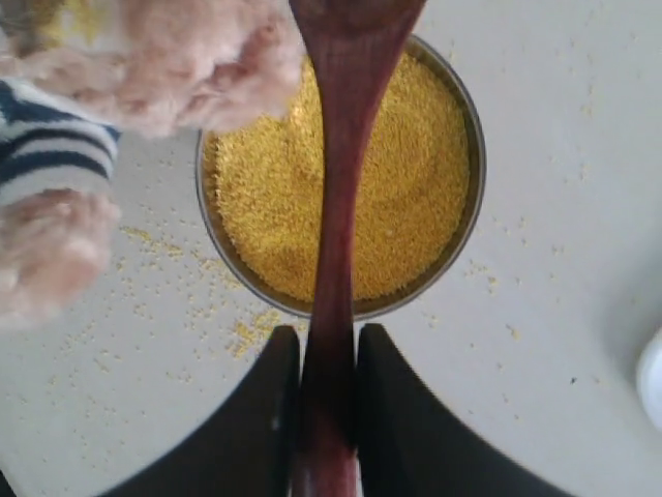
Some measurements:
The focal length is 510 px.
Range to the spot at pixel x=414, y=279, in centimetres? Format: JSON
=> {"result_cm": 25.1}
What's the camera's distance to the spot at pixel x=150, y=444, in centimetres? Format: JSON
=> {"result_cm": 33.5}
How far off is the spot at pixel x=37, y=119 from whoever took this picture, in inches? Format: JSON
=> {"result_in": 7.7}
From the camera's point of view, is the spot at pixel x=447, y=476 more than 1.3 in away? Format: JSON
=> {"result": true}
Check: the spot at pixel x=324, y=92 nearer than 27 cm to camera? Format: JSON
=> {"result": true}
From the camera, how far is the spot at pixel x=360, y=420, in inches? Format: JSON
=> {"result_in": 4.0}
